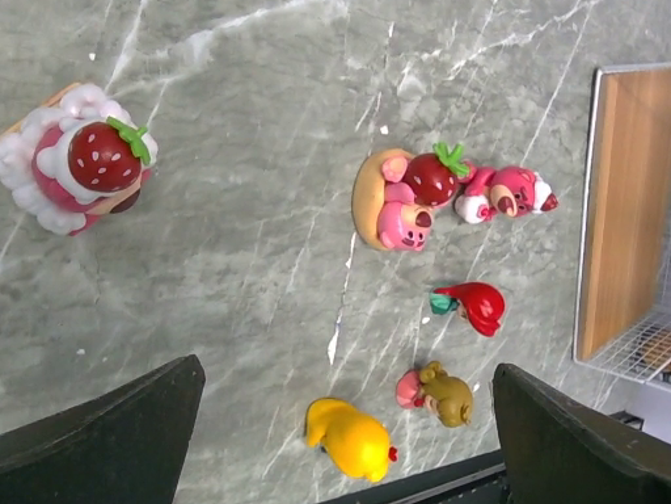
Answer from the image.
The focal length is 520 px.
width (the yellow toy @ (354, 437))	3.3cm.
longest extent of the yellow toy @ (354, 437)	6.2cm.
distance from camera to the strawberry cake toy @ (74, 162)	15.6cm.
